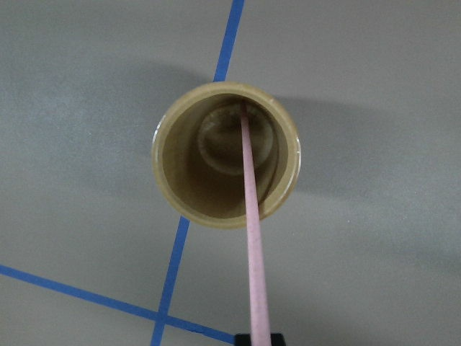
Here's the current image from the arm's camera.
[INFO] the tan cup width, estimated: 3.2 inches
[INFO] true distance the chopstick located at [253, 238] to the tan cup located at [167, 189]: 2.4 inches
[INFO] the tan cup z distance from camera: 7.4 inches
